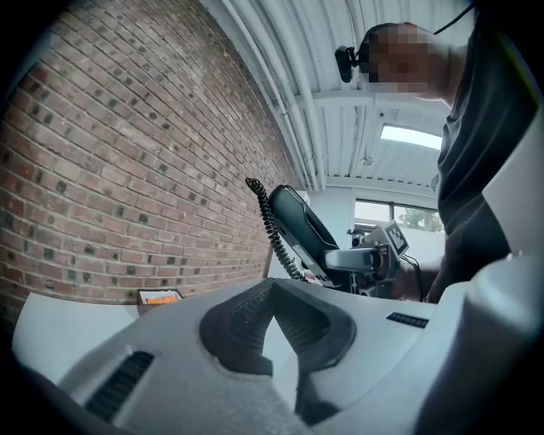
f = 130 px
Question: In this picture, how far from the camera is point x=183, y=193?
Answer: Approximately 0.578 m.

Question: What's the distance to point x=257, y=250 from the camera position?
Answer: Approximately 1.315 m.

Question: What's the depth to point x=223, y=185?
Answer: Approximately 0.818 m.

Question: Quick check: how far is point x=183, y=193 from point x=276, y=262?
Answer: Approximately 1.230 m.

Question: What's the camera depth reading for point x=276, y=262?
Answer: Approximately 1.466 m.

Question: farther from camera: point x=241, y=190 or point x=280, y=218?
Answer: Point x=241, y=190.

